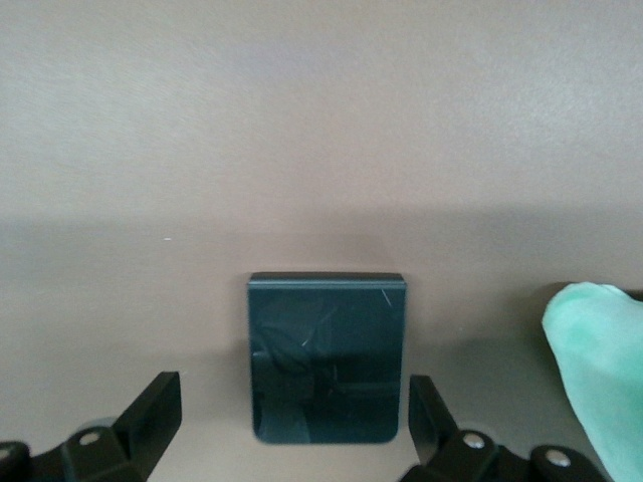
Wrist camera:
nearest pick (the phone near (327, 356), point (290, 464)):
the phone near (327, 356)
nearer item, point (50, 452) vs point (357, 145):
point (50, 452)
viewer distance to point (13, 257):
0.19 m
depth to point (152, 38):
0.17 m
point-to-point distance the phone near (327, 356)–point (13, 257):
0.16 m
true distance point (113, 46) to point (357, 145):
0.12 m
